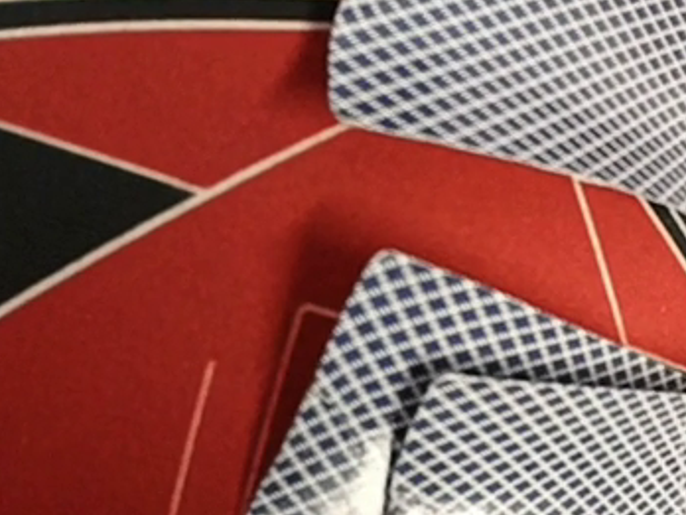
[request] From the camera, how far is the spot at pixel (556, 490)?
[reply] Depth: 4.1 inches.
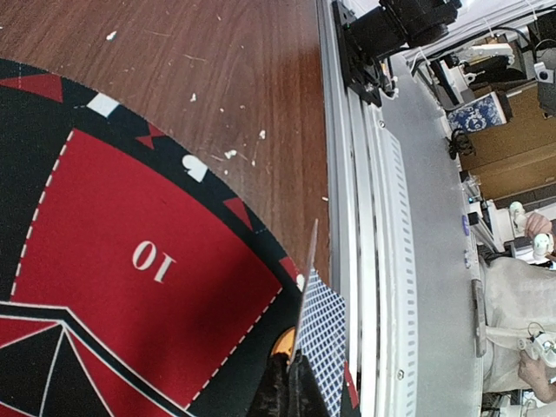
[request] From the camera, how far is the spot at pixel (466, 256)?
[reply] Depth: 19.8 inches.
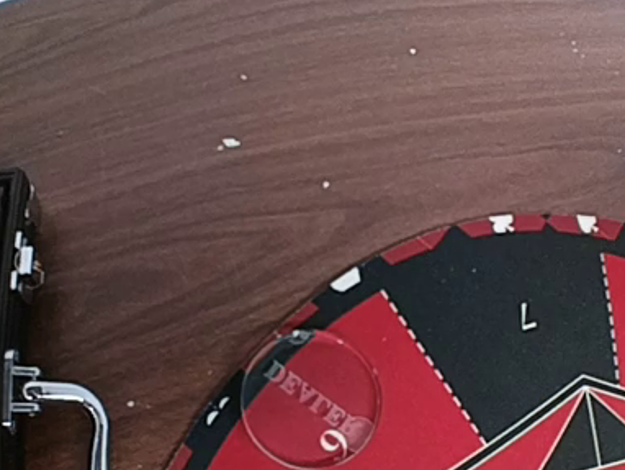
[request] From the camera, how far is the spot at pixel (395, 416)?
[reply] Depth: 9.2 inches.
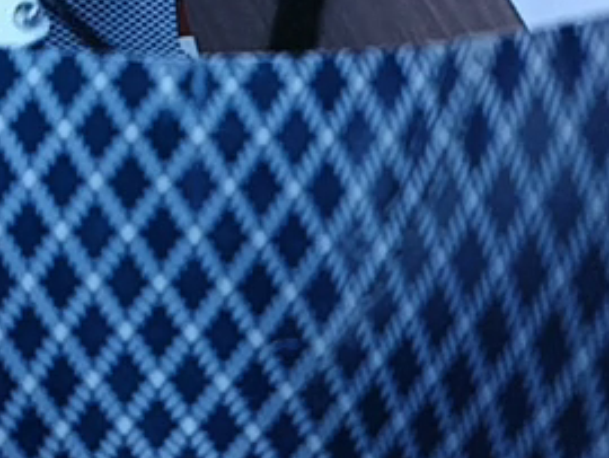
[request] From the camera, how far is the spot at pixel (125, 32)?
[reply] Depth: 13.6 inches.
